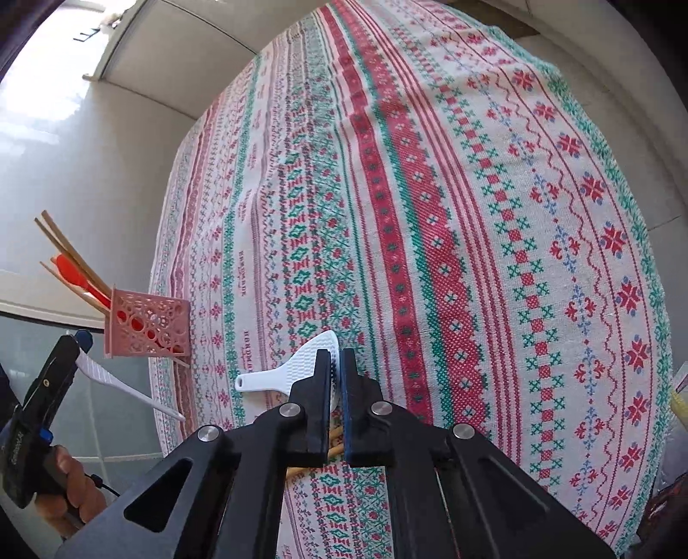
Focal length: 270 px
camera-to-basket @ (146,327) distance: 232 mm
the spot at (459,170) distance from lens: 127 mm
the spot at (275,454) depth estimate: 61 mm
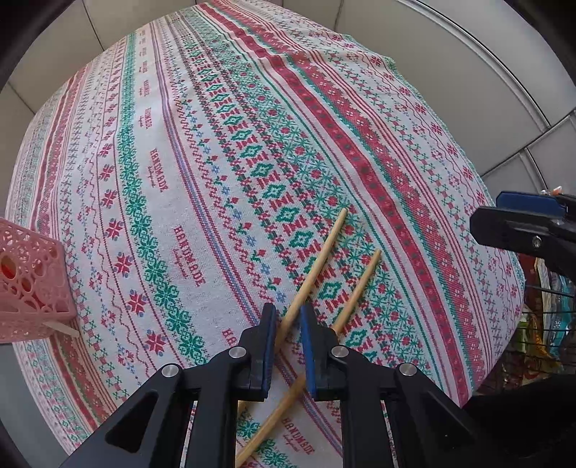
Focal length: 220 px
camera-to-patterned tablecloth @ (216,144) distance: 139 mm
the spot at (169,164) distance from lens: 133 mm
the spot at (239,300) depth estimate: 123 mm
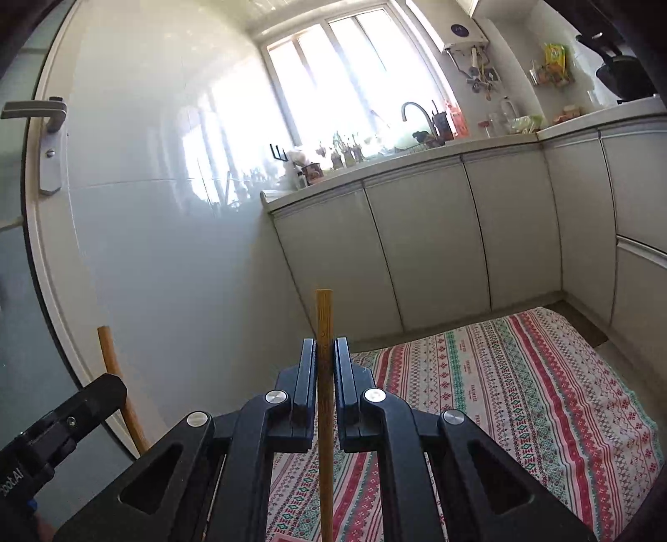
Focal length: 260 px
camera-to-striped cloth @ (521,384) distance: 308 mm
the spot at (315,187) distance from lens: 949 mm
the spot at (402,88) depth estimate: 1255 mm
